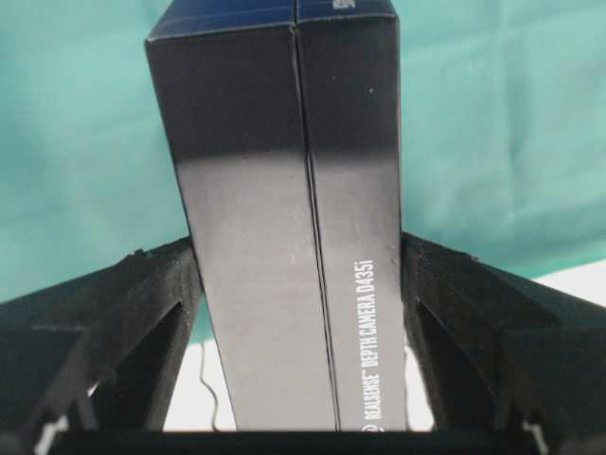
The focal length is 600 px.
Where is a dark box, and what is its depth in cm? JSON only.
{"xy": [347, 38], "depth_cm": 11.7}
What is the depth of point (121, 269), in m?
0.126
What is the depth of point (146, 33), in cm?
43.6
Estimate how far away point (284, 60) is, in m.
0.119
